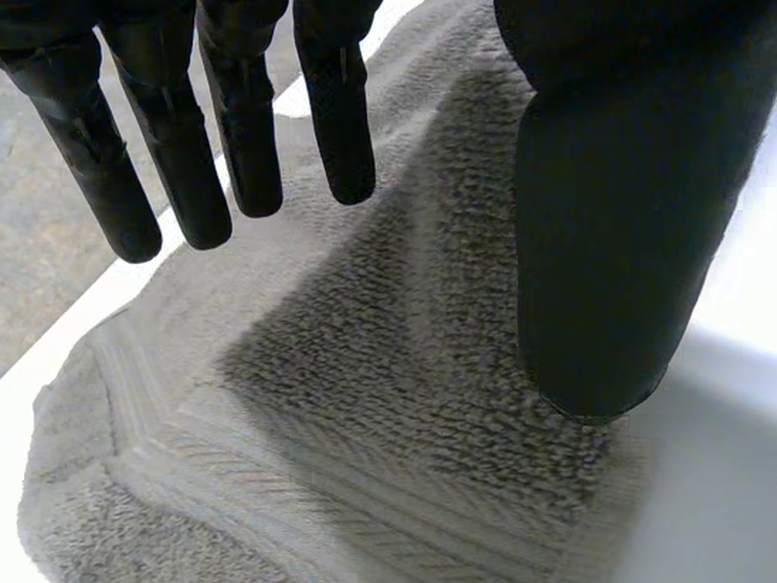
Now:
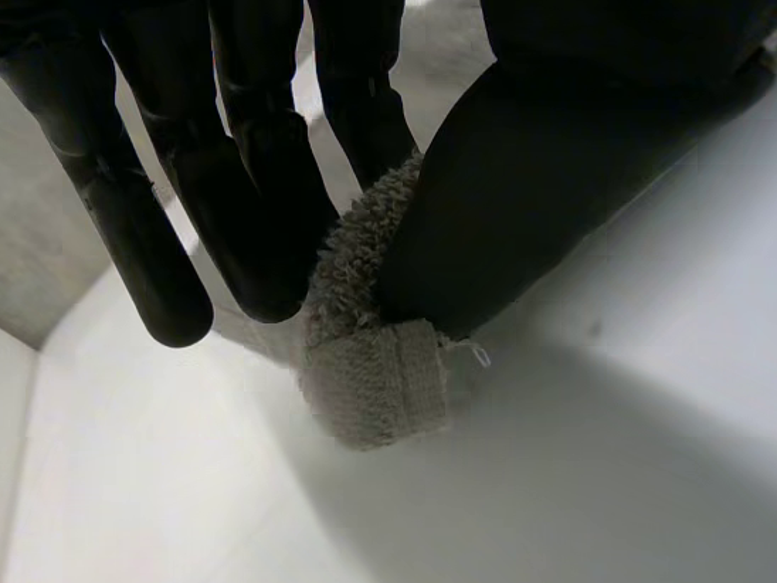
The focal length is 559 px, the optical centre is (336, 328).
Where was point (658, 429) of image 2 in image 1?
out of view
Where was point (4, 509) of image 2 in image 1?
out of view
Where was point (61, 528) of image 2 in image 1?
out of view
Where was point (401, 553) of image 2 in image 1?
out of view
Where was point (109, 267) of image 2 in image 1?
[12, 366]
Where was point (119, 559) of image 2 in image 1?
out of view
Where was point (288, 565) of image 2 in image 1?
out of view
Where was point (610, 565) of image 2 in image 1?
out of view
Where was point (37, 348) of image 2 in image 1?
out of view
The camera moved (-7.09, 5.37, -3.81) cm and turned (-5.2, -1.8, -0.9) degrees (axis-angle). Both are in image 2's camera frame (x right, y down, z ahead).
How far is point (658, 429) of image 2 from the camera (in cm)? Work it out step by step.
Match in image 1: out of view, so can't triangulate
Depth by eye ≈ 13.7 cm
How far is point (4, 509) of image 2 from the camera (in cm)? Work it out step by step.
Match in image 1: out of view, so can't triangulate
Depth by eye ≈ 40.9 cm
